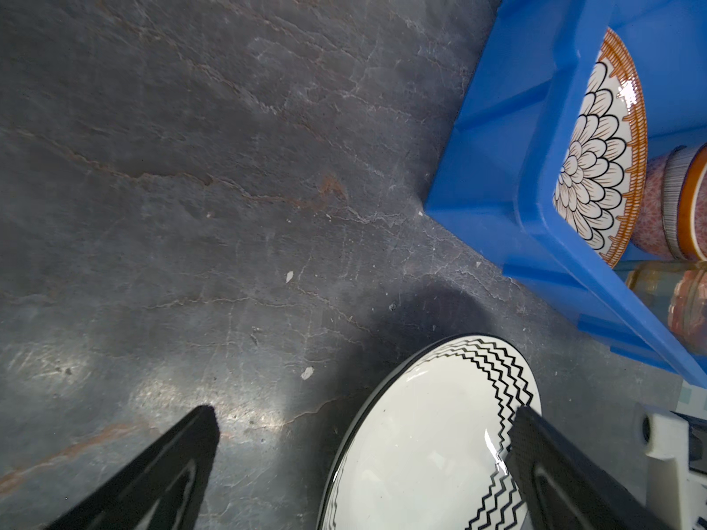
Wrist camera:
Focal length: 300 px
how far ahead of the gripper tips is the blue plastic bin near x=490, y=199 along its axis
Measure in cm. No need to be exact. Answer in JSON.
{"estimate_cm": 10}

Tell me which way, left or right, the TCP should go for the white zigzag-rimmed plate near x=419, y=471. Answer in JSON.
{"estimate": "right"}

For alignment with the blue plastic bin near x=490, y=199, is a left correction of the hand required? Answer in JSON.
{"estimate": false}

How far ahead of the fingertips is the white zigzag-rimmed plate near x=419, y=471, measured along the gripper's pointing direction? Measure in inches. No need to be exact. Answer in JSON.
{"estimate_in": 3}

